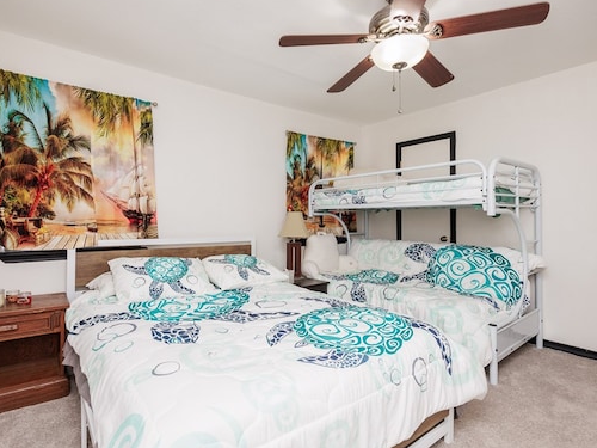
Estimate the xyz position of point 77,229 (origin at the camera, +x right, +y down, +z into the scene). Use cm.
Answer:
(-165, 4, 247)

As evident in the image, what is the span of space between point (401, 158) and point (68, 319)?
3.69 meters

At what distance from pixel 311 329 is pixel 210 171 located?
213cm

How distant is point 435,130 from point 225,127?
2336 mm

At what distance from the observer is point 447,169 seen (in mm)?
3684

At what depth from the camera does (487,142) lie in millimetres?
3442

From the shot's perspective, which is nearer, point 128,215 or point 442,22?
point 442,22

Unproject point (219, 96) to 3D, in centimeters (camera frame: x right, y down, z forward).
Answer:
(-79, -126, 327)

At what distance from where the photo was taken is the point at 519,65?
282 cm

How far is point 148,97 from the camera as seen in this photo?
2859 millimetres

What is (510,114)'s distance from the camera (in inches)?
129

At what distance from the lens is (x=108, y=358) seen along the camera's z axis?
1325 mm

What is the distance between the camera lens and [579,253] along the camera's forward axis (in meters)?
2.94

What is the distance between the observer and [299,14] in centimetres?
205

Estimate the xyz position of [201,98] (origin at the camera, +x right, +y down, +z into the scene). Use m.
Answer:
(-0.93, -1.19, 3.16)

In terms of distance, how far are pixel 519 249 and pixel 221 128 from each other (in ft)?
10.1

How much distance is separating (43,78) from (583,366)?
15.2ft

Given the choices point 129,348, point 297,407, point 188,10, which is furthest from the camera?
point 188,10

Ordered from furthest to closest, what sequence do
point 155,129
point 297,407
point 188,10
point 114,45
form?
point 155,129 > point 114,45 > point 188,10 > point 297,407

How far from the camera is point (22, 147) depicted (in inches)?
89.3

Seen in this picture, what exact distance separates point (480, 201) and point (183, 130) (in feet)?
8.30

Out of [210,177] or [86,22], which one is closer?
[86,22]

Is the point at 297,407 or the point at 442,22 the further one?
the point at 442,22
